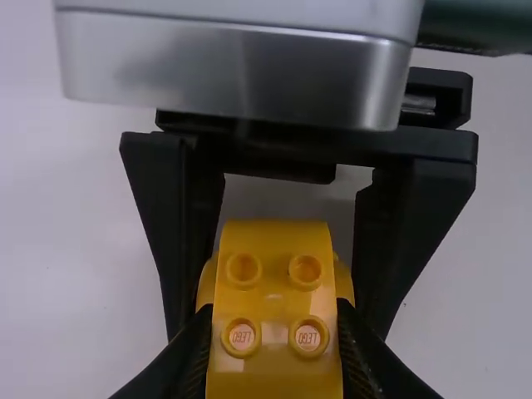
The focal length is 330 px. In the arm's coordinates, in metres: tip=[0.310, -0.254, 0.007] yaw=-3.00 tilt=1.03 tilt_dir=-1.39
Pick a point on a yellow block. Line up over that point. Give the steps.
Yellow block: at (274, 283)
Where the gripper would land: (274, 320)
Offset right in the picture ≈ 0.001 m
Offset up in the picture ≈ 0.007 m
Picture right, in the arm's axes = (cos(yaw), sin(yaw)) = (cos(-3.00), sin(-3.00)) = (-0.990, -0.141)
Picture up, in the arm's axes = (-sin(yaw), cos(yaw)) = (0.141, -0.990)
Move = offset right × picture right + offset up × picture up = 0.001 × (-0.990, -0.141) + 0.007 × (0.141, -0.990) = (0.000, -0.007) m
Goal = tip + move = (0.310, -0.254) + (0.000, -0.007) = (0.310, -0.261) m
Distance to move = √(0.000² + (-0.007)²) = 0.007 m
Lined up already (within 0.02 m)? 0.007 < 0.02, so yes
